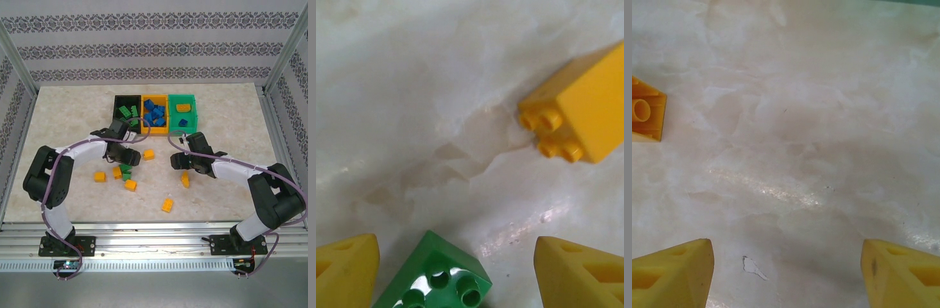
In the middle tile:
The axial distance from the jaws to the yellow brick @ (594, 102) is 2.3 cm.
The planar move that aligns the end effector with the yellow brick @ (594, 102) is 5.1 cm to the right and 4.9 cm up.
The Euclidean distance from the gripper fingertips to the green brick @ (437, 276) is 1.7 cm.
